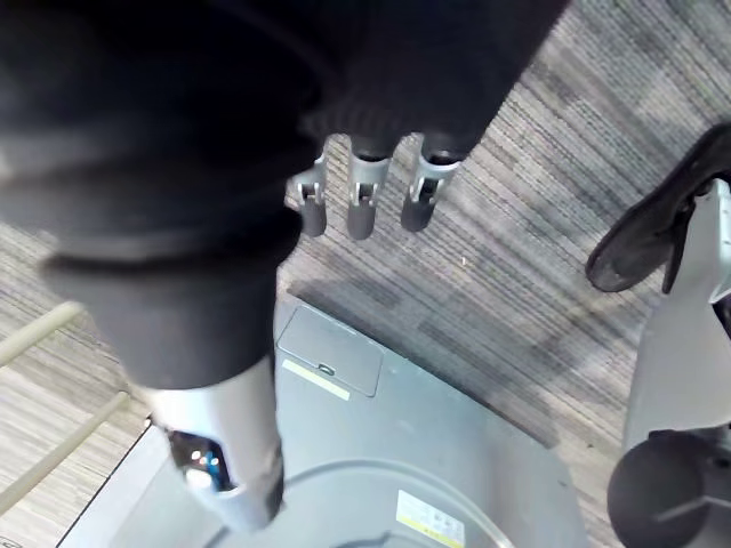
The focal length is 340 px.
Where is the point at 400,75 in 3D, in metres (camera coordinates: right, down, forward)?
(0.008, -0.039, 0.064)

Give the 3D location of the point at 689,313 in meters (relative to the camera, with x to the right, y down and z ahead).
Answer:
(0.274, 0.023, 0.279)

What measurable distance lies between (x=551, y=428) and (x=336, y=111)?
2.204 feet

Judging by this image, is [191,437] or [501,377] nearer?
[191,437]

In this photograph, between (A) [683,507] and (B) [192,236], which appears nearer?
(B) [192,236]

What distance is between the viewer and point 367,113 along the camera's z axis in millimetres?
72

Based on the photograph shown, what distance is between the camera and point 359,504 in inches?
14.66

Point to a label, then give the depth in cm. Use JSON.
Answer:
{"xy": [430, 518], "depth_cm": 39.9}

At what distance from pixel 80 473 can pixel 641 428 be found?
1674 millimetres

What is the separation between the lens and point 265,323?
0.219ft

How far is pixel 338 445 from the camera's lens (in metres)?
0.408

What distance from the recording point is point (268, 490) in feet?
0.278

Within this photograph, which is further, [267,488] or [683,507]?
[683,507]

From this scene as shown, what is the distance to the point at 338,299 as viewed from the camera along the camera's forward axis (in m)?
0.520

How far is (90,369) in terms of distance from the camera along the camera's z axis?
0.810 meters

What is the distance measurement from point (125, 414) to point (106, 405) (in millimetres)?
51

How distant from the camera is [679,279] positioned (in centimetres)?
32.5

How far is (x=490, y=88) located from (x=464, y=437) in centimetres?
53.1
